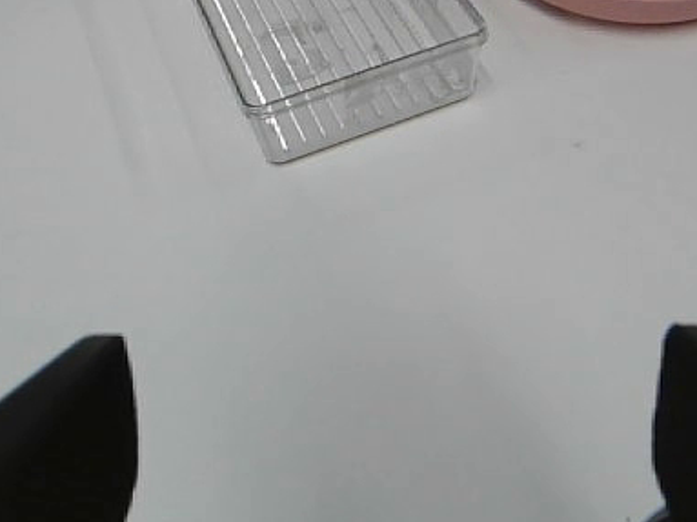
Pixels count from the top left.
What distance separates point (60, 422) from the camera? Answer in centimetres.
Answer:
Approx. 9.9 centimetres.
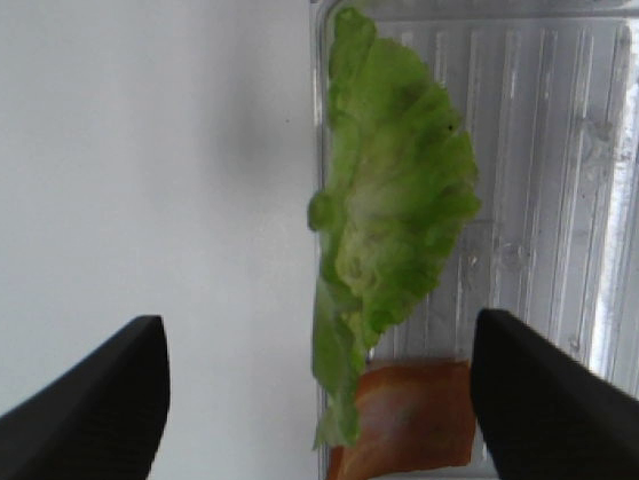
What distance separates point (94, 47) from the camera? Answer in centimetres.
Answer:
Approx. 18.2 centimetres.
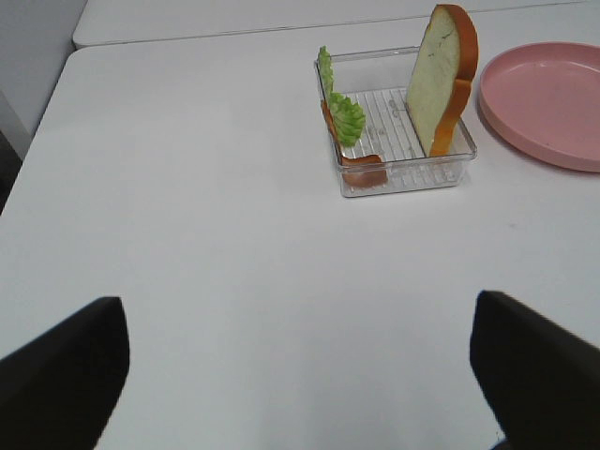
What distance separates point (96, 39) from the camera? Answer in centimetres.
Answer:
Approx. 68.7 centimetres.
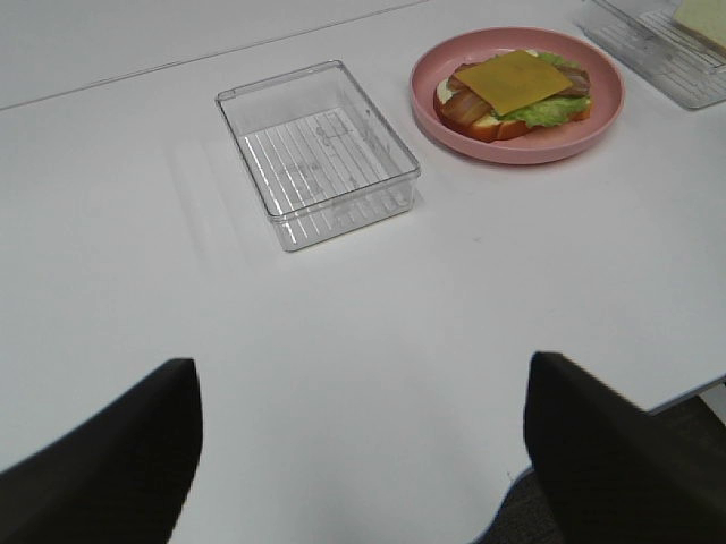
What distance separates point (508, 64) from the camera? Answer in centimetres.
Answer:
Approx. 57.6 centimetres.
